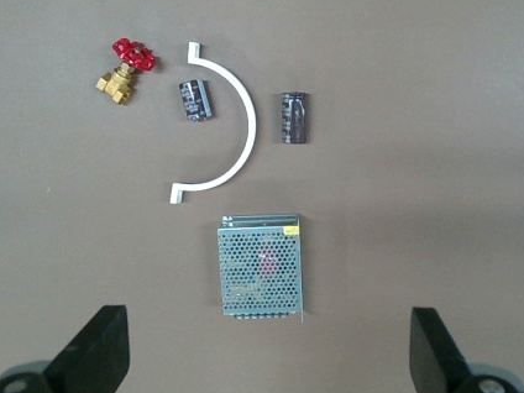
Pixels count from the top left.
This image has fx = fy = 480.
how much further forward from fingertips to the perforated metal box at x=261, y=267
Options: 41.3 cm | 22.0 cm | 146.4 cm | 77.8 cm
41.3 cm
State the lateral offset of the perforated metal box at x=261, y=267 with respect to the gripper tips.
Options: left: 3.7 cm | right: 3.7 cm
left: 3.7 cm
